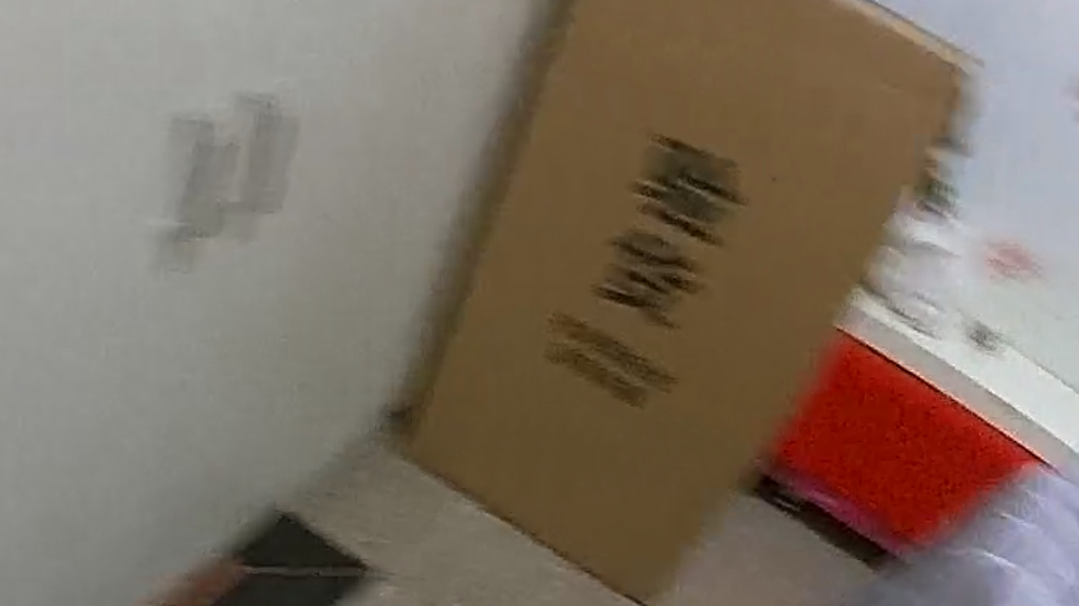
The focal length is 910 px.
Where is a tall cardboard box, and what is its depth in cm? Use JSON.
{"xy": [732, 131], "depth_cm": 89.1}
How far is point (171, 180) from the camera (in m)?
0.582
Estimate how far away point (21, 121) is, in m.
0.433
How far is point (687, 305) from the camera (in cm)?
101.5
